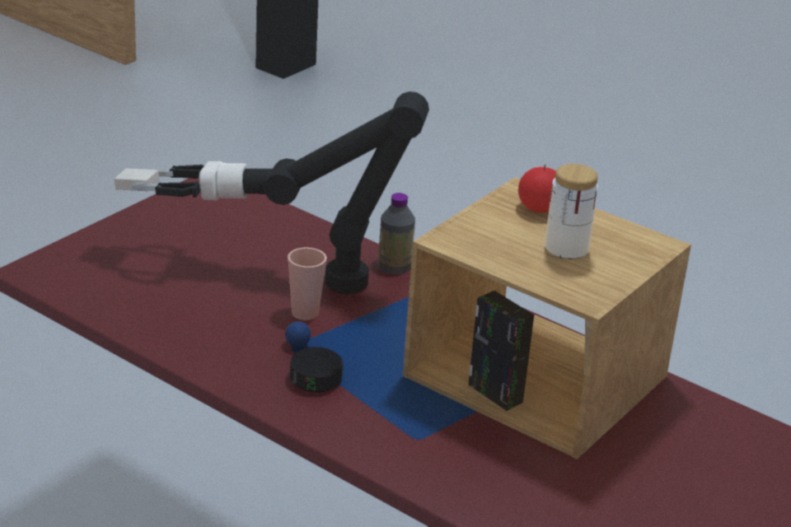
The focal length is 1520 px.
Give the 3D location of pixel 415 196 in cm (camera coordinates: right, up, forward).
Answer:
(6.2, 20.5, 464.4)

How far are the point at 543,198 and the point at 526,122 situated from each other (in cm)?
277.3

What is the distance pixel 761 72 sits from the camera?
18.524 ft

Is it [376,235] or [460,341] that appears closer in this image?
[460,341]

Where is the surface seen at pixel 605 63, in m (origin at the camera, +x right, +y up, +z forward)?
(0.774, 0.737, 5.622)

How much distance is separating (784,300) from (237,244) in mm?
2002

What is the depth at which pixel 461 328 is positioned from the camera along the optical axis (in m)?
2.568

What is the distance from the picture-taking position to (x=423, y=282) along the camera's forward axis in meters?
2.399

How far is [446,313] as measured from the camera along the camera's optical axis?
8.211 feet

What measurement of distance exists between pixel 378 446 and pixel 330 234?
1.521 ft

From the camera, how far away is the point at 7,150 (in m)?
4.739

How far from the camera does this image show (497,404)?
7.894 ft

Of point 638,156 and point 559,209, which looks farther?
point 638,156

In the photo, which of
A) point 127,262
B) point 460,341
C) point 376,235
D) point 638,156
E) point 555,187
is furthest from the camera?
point 638,156

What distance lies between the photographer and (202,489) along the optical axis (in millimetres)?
3398

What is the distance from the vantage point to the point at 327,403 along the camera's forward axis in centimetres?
239.7

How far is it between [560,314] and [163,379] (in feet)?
6.045
